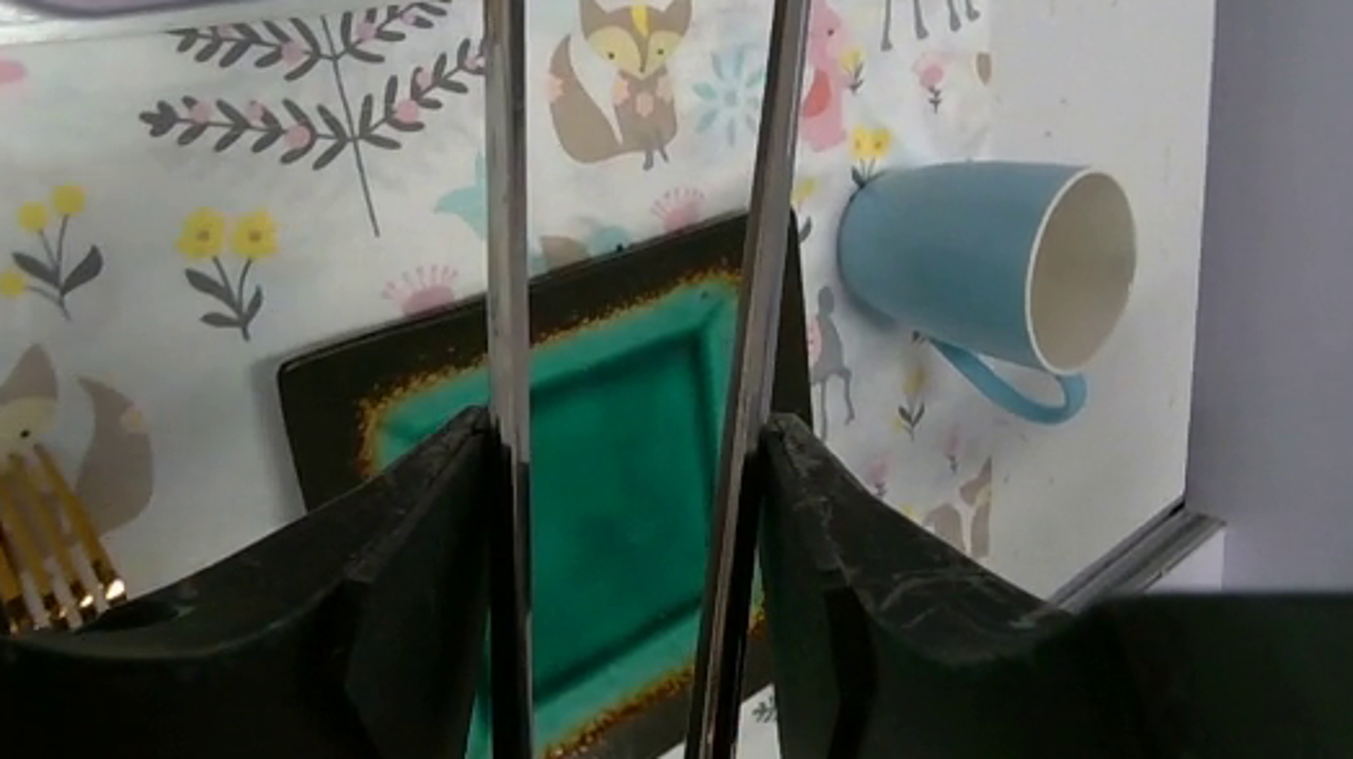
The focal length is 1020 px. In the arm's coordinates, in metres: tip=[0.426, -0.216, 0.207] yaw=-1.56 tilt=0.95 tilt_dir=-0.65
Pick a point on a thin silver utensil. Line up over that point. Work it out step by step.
Thin silver utensil: pixel (726, 607)
Going straight down, the gripper lands at: (223, 283)
Error right in the picture ≈ -0.002 m
Error up in the picture ≈ -0.019 m
Picture right, in the arm's axes = (cos(yaw), sin(yaw)) = (cos(-1.56), sin(-1.56)) = (0.011, -1.000)
Picture up, in the arm's axes = (-sin(yaw), cos(yaw)) = (1.000, 0.011)
Move = error right × picture right + error up × picture up = -0.002 × (0.011, -1.000) + (-0.019) × (1.000, 0.011) = (-0.019, 0.002) m
New position = tip + move = (0.426, -0.216) + (-0.019, 0.002) = (0.407, -0.214) m
Distance to move = √((-0.019)² + 0.002²) = 0.019 m
Lined up before the move (within 0.02 m)? 0.019 < 0.02, so yes
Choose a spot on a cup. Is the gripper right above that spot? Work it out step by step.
Cup: pixel (1008, 259)
Going straight down, the gripper lands at: (223, 283)
Error right in the picture ≈ 0.253 m
Error up in the picture ≈ -0.006 m (measured in the arm's xy plane; from this camera angle, the point appears above the landing spot)
Picture right, in the arm's axes = (cos(yaw), sin(yaw)) = (cos(-1.56), sin(-1.56)) = (0.011, -1.000)
Picture up, in the arm's axes = (-sin(yaw), cos(yaw)) = (1.000, 0.011)
Move = error right × picture right + error up × picture up = 0.253 × (0.011, -1.000) + (-0.006) × (1.000, 0.011) = (-0.003, -0.253) m
New position = tip + move = (0.426, -0.216) + (-0.003, -0.253) = (0.423, -0.469) m
Distance to move = √((-0.003)² + (-0.253)²) = 0.253 m
Lined up (within 0.02 m)? 0.253 ≥ 0.02, so no
